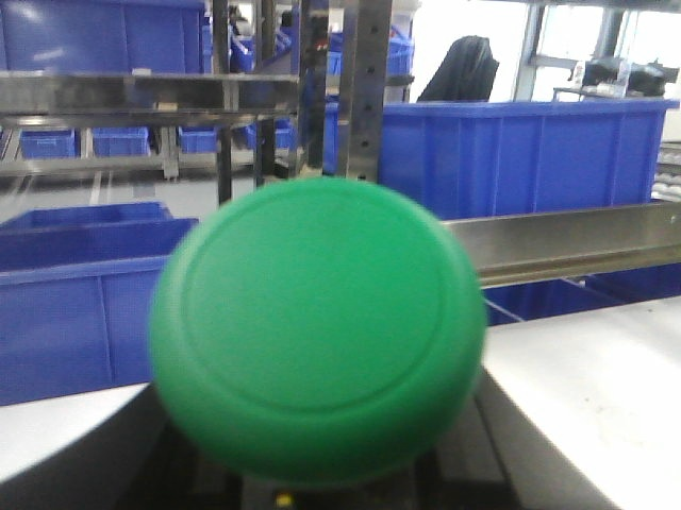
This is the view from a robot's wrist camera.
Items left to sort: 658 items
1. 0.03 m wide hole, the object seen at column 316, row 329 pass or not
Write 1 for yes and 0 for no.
0
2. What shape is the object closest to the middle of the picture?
It is rounded, like a dome or a slightly flattened ball.
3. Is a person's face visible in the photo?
No, there is no face visible.
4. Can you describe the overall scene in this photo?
A smooth green rounded object fills the middle of the view, close to the camera, with dark gripper parts below it. Behind it are a white surface, blue plastic bins and metal shelving. Bright light comes in at the upper right.
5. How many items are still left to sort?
658 items
